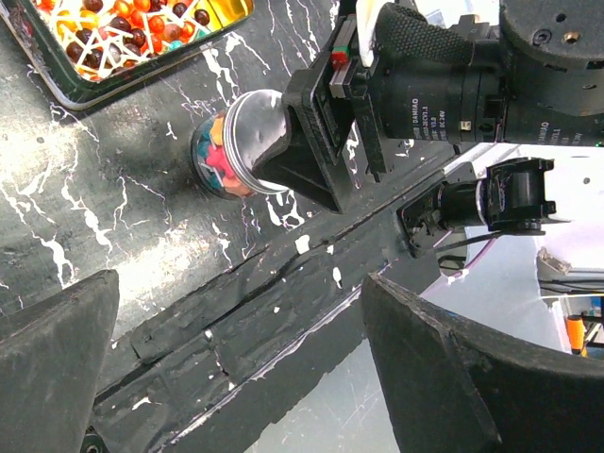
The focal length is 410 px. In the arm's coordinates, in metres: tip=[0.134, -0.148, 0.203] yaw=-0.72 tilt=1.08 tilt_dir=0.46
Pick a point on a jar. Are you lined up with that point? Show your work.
Jar: pixel (242, 131)
Spot straight below the gripper: (93, 271)
Offset right in the picture ~ 0.088 m
Offset up in the picture ~ 0.105 m
Picture right, in the arm's axes = (cos(yaw), sin(yaw)) = (cos(-0.72), sin(-0.72)) = (0.752, -0.659)
Picture up, in the arm's axes = (-sin(yaw), cos(yaw)) = (0.659, 0.752)
Move = offset right * picture right + offset up * picture up = 0.088 * (0.752, -0.659) + 0.105 * (0.659, 0.752) = (0.135, 0.021) m
New position = tip + move = (0.134, -0.148) + (0.135, 0.021) = (0.269, -0.127) m
Length of the move = sqrt(0.135**2 + 0.021**2) = 0.137 m
Lined up (within 0.02 m)? 0.137 >= 0.02, so no
